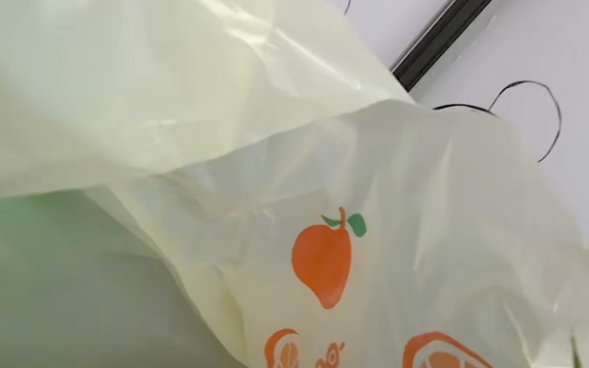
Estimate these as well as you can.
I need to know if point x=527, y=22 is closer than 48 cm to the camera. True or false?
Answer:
false
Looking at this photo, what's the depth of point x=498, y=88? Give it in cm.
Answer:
71.8 cm
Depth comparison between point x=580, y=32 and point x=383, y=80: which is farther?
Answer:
point x=580, y=32
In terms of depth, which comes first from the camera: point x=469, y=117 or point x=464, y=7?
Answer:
point x=469, y=117
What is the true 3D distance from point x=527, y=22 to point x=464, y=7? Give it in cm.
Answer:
9.9 cm
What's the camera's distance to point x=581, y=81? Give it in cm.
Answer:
63.1 cm
